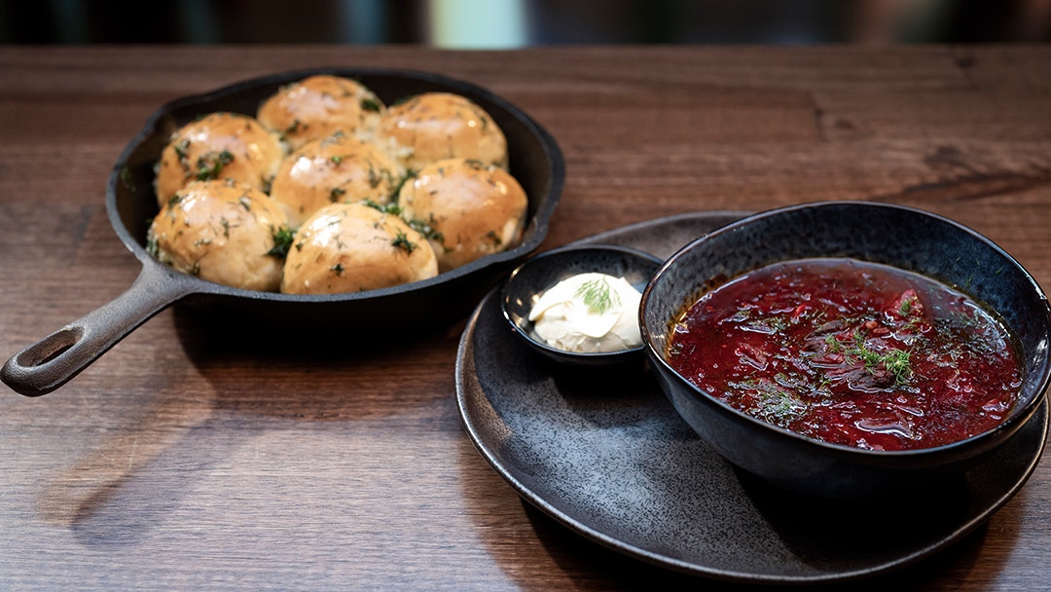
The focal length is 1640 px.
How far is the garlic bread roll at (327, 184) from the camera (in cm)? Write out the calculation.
Edges: (271, 197), (400, 166)
True span ≈ 6.4 cm
Span in pixels = sqrt((400 - 271)^2 + (197 - 166)^2) = 133 px
Depth = focal length * true span / span in pixels = 1640 * 6.4 / 133 = 78.9 cm
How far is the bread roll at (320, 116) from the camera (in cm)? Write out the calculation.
Edges: (259, 122), (377, 97)
True span ≈ 6.2 cm
Span in pixels = sqrt((377 - 259)^2 + (122 - 97)^2) = 121 px
Depth = focal length * true span / span in pixels = 1640 * 6.2 / 121 = 84.0 cm
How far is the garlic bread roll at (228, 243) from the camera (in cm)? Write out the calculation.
Edges: (147, 236), (292, 236)
True span ≈ 6.6 cm
Span in pixels = 292 - 147 = 145 px
Depth = focal length * true span / span in pixels = 1640 * 6.6 / 145 = 74.6 cm
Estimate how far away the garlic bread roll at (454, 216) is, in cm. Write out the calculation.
Edges: (426, 239), (514, 177)
True span ≈ 5.0 cm
Span in pixels = sqrt((514 - 426)^2 + (239 - 177)^2) = 108 px
Depth = focal length * true span / span in pixels = 1640 * 5.0 / 108 = 75.9 cm
